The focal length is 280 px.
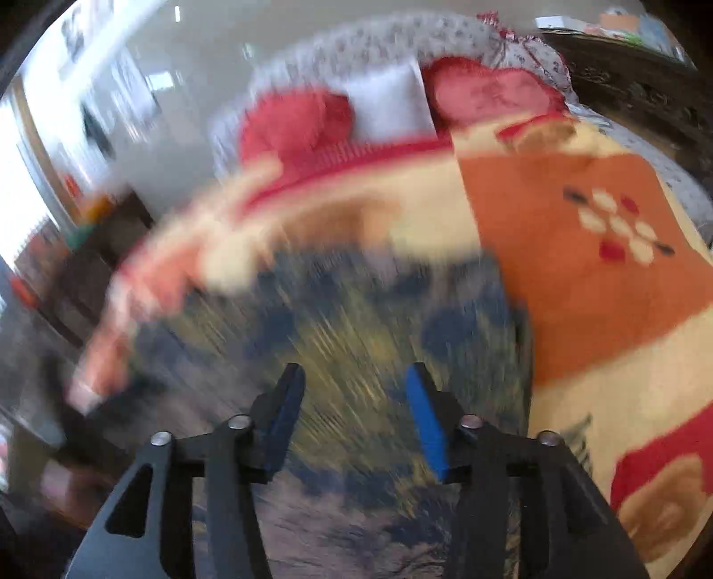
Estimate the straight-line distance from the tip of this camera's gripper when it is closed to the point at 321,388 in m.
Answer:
0.06

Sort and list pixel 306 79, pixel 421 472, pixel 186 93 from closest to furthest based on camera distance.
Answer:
pixel 421 472, pixel 306 79, pixel 186 93

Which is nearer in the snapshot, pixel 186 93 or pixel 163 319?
pixel 163 319

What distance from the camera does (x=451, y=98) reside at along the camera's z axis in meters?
0.56

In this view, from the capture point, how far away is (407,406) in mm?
145

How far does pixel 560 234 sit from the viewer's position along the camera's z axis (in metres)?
0.17

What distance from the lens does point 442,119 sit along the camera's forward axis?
0.61 m

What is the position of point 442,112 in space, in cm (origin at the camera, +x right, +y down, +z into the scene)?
(23.6, -51.0, 59.8)

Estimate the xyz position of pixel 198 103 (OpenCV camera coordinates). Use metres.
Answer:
(-0.796, -0.982, 0.940)

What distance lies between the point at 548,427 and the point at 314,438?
0.15 meters

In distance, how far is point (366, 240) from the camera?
0.21 m

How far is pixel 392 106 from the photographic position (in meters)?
0.57

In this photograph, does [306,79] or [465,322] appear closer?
[465,322]

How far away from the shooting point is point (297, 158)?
1.492 ft

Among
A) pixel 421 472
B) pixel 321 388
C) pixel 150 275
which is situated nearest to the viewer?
pixel 421 472

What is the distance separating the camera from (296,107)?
567 mm

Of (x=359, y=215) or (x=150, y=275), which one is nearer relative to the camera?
(x=359, y=215)

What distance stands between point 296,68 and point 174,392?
939 mm

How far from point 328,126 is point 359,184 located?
412mm

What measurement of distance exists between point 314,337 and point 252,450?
0.13 m

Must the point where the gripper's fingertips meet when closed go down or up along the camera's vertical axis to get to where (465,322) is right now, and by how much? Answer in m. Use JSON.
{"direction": "up", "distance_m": 0.022}

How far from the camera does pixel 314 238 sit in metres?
0.23

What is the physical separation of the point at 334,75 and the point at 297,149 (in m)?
0.34

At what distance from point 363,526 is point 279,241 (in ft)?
0.80

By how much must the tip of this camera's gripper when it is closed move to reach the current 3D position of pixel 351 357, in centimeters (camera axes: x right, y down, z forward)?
(-0.4, 0.2, 4.5)

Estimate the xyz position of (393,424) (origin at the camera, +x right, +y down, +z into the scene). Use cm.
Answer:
(2.1, 7.0, 14.2)

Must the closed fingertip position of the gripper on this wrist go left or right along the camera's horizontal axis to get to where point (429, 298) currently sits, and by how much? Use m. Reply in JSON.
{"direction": "right", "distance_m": 0.045}
